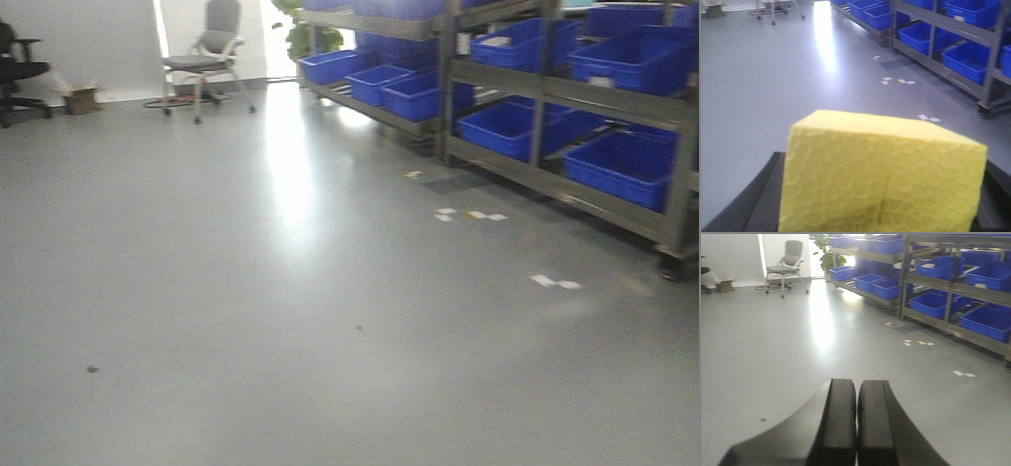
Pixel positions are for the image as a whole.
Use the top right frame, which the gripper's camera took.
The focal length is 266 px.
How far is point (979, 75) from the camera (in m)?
1.89
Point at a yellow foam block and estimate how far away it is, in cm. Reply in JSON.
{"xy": [881, 178], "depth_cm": 7.5}
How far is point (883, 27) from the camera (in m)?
2.91
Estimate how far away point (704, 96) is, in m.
2.18
